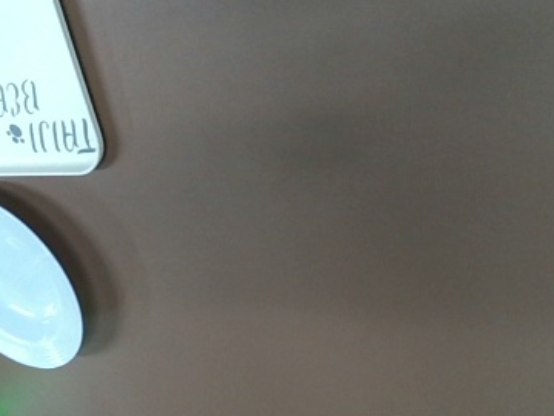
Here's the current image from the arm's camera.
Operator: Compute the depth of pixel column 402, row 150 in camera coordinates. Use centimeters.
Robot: 39.7 centimeters
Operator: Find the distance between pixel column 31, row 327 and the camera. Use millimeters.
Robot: 642 millimeters
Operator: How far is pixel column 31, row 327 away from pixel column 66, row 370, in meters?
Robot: 0.083 meters
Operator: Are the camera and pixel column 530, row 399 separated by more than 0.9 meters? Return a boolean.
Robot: false
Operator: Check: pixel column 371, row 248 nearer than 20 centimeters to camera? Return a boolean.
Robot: false
